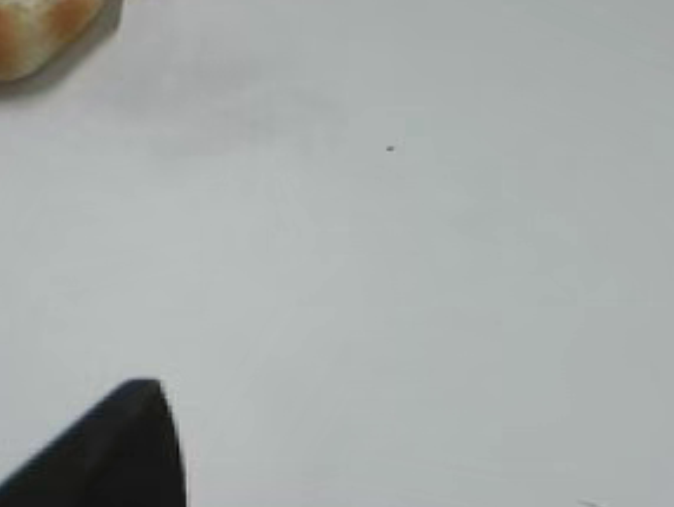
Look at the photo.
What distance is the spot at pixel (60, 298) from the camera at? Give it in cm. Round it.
33
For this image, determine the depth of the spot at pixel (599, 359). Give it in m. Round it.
0.31
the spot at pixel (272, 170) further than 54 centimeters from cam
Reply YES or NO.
NO
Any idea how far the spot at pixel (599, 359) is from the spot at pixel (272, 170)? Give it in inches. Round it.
4
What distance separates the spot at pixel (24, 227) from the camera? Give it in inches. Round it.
13
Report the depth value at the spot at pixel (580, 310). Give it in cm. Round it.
32
